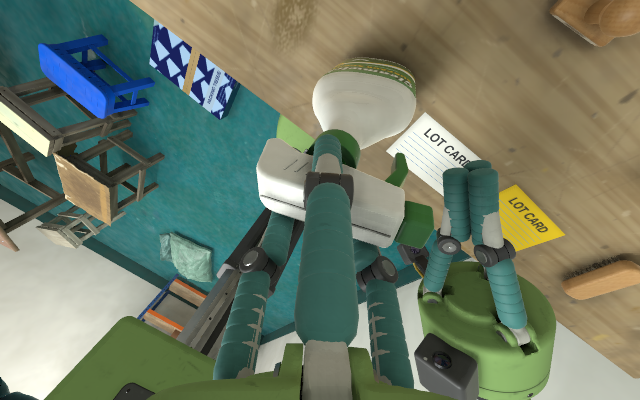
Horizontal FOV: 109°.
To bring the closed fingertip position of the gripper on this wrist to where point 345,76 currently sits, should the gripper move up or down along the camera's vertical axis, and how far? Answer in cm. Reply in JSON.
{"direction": "up", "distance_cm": 11.3}

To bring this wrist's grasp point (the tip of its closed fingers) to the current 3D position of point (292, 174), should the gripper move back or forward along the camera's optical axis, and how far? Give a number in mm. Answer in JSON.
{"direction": "back", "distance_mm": 18}

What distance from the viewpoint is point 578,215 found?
1.109 ft

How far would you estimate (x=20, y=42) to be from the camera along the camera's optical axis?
4.864 feet

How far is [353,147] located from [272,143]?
48mm

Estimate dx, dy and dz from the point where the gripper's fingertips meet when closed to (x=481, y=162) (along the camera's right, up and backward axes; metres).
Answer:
(0.093, 0.020, -0.005)

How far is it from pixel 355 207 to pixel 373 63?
0.226 metres

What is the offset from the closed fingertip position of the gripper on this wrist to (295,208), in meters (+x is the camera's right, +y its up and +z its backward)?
(-0.014, -0.006, 0.015)

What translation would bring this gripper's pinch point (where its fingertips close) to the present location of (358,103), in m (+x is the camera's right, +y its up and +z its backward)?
(0.028, 0.073, -0.048)

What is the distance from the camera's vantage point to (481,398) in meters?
0.174

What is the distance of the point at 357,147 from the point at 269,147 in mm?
55

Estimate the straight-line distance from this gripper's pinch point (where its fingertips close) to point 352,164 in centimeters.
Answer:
2.7

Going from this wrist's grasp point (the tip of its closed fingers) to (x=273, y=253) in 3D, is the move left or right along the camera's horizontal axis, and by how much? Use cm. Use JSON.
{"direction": "left", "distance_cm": 2.4}

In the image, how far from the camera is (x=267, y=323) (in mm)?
3271

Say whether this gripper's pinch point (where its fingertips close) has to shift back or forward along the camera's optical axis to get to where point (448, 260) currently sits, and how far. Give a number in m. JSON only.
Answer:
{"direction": "forward", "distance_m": 0.028}

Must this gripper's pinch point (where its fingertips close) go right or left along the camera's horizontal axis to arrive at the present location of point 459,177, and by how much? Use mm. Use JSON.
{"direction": "right", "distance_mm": 77}

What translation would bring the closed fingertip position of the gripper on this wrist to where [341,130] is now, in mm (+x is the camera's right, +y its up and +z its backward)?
(12, 42, -15)

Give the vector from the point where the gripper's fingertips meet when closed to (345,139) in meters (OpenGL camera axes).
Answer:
(0.013, 0.035, -0.008)

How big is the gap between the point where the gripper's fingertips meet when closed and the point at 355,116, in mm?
76

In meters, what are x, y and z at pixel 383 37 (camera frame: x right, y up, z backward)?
(0.077, 0.196, -0.278)
